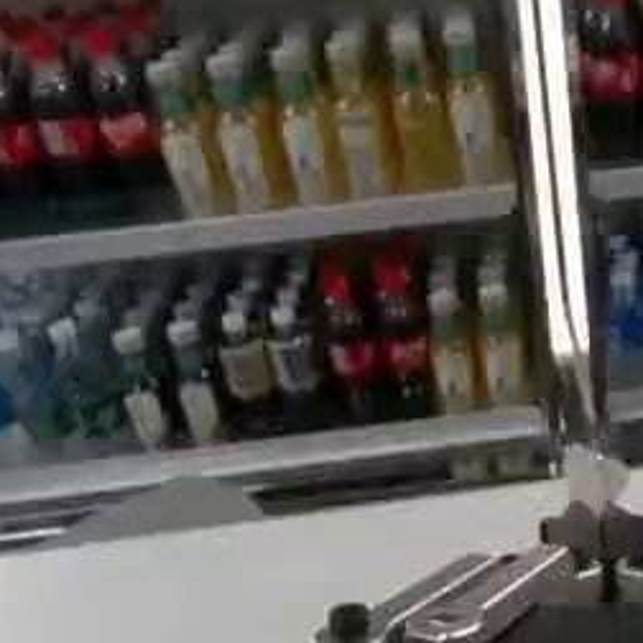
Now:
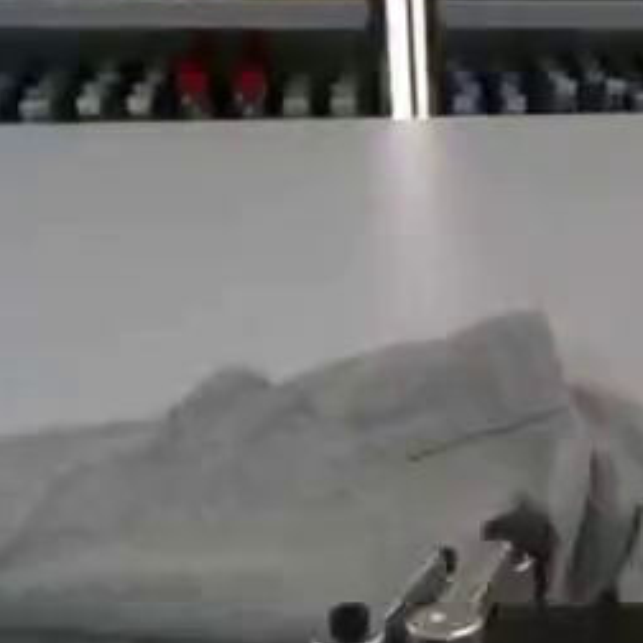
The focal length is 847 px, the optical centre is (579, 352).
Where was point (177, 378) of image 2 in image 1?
out of view
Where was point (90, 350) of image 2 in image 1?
out of view
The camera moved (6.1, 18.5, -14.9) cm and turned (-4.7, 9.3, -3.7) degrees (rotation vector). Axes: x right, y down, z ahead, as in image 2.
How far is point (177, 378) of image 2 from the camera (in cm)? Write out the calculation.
Same point in image 1: out of view, so can't triangulate
Depth by eye ~ 31.0 cm
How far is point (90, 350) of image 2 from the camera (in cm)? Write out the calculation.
Same point in image 1: out of view, so can't triangulate
Depth by eye ~ 32.2 cm
